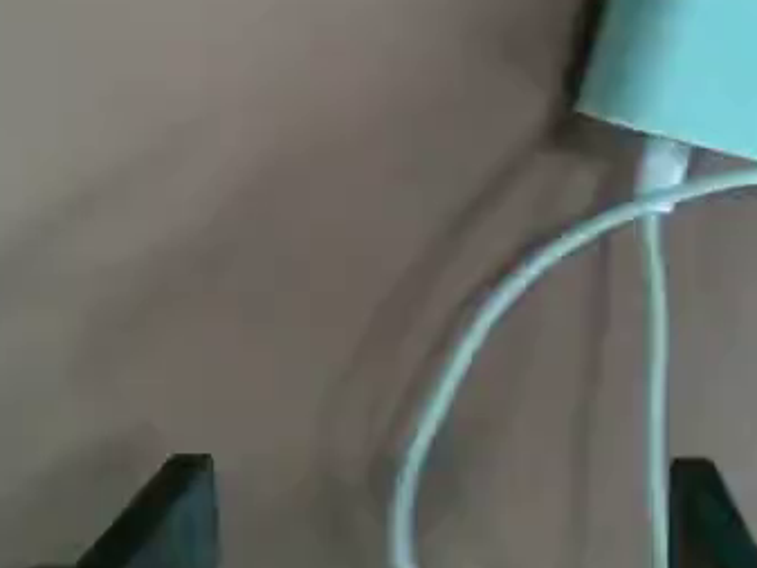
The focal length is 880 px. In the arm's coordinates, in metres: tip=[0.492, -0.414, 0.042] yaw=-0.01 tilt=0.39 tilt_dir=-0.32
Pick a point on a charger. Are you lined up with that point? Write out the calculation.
Charger: at (701, 41)
Spot straight below the gripper: (386, 373)
Error right in the picture ≈ 0.061 m
Error up in the picture ≈ 0.075 m
Picture right, in the arm's axes = (cos(yaw), sin(yaw)) = (cos(-0.01), sin(-0.01)) = (1.000, -0.010)
Picture up, in the arm's axes = (-sin(yaw), cos(yaw)) = (0.010, 1.000)
Move = error right × picture right + error up × picture up = 0.061 × (1.000, -0.010) + 0.075 × (0.010, 1.000) = (0.062, 0.074) m
Goal = tip + move = (0.492, -0.414) + (0.062, 0.074) = (0.554, -0.340) m
Length of the move = √(0.062² + 0.074²) = 0.097 m
Lined up (within 0.02 m)? 0.097 ≥ 0.02, so no
